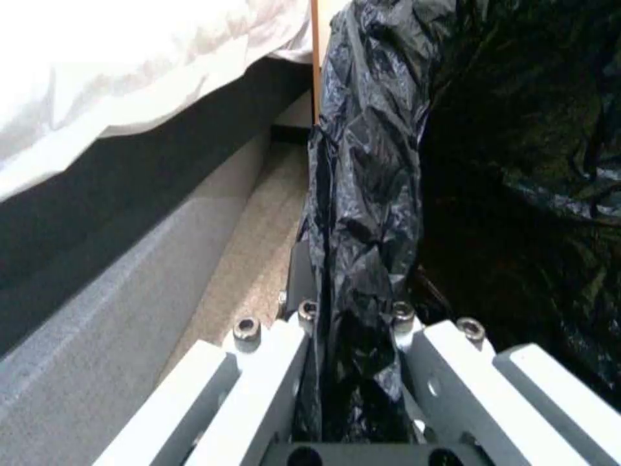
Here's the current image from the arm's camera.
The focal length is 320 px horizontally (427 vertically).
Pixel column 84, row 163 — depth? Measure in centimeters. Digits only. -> 33.1
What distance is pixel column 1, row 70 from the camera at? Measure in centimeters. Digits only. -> 22.9
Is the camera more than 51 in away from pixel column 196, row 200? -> no
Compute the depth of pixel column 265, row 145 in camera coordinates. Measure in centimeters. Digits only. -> 105.7
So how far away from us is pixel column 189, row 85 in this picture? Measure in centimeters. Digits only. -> 40.7
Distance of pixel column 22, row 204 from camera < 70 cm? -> yes
